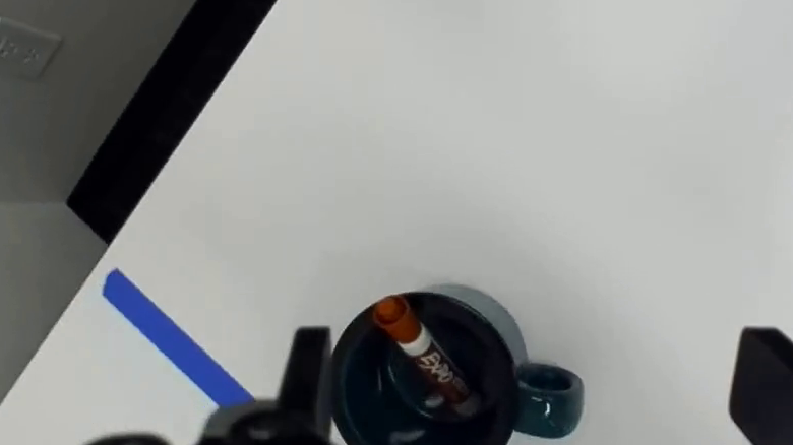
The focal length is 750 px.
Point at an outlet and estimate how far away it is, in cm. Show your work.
Position in the image: (15, 48)
Edge pixels: (7, 74), (23, 24)
Size in the image = sqrt((23 - 7)**2 + (74 - 24)**2) = 52 px
Physical size ~ 6.9 cm
Distance = focal length * physical size / size in the image = 750 * 6.9 / 52 = 99.5 cm
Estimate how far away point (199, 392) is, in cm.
52.0
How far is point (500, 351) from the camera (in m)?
0.380
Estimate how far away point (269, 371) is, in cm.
50.5
